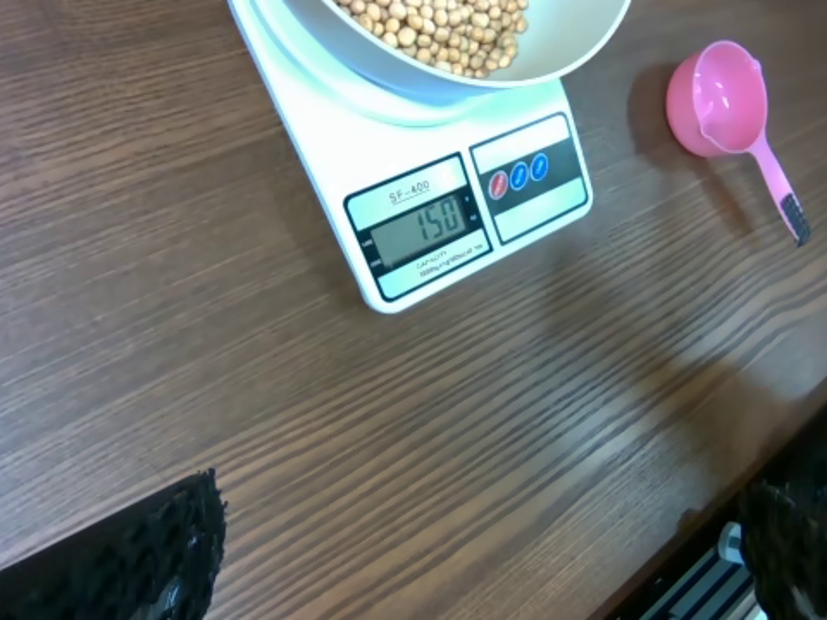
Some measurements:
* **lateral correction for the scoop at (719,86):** right
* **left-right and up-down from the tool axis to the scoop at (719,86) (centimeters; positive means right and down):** [16, -4]
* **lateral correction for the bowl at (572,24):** right
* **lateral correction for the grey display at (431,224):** left
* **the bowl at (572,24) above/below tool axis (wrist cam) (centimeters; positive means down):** -8
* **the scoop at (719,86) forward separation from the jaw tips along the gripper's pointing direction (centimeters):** 35
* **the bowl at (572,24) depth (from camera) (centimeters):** 25
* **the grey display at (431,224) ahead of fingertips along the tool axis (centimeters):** 20
